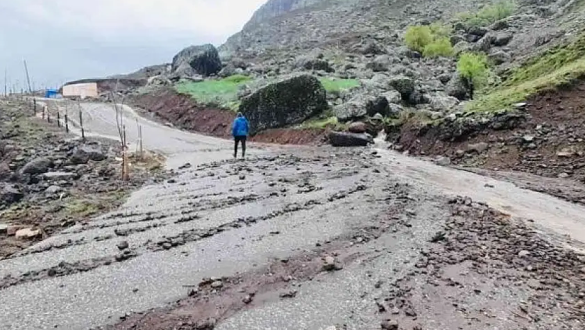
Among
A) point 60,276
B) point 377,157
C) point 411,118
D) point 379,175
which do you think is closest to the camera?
point 60,276

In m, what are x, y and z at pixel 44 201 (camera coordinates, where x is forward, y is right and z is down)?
(13.57, -7.61, 1.12)

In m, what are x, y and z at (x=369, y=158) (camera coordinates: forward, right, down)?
(19.24, 3.42, -0.30)

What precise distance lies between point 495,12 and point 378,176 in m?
58.9

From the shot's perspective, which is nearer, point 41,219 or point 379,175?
point 41,219

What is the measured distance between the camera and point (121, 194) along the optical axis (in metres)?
13.8

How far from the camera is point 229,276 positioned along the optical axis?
752cm

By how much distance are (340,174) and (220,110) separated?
2029 centimetres

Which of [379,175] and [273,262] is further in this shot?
[379,175]

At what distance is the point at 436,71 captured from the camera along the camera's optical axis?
1624 inches

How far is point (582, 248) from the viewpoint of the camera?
8.29 m

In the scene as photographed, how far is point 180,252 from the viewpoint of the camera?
28.3 feet

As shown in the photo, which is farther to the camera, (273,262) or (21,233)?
(21,233)

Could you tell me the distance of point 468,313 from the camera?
20.0 feet

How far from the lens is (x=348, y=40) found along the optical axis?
66.7 m

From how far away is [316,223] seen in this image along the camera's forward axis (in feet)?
33.5

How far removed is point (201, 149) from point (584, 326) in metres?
20.4

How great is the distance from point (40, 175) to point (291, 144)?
13095 millimetres

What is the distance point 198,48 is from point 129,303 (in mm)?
59208

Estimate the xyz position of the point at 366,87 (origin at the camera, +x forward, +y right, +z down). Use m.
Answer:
(29.04, 4.95, -5.15)

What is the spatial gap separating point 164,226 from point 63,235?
84.0 inches

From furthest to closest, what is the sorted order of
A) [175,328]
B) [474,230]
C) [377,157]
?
[377,157] → [474,230] → [175,328]

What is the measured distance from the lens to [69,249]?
29.1 feet
